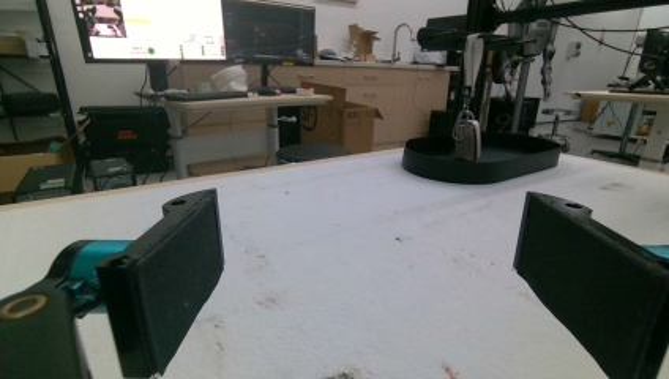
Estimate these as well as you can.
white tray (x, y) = Not in view
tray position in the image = column 505, row 161
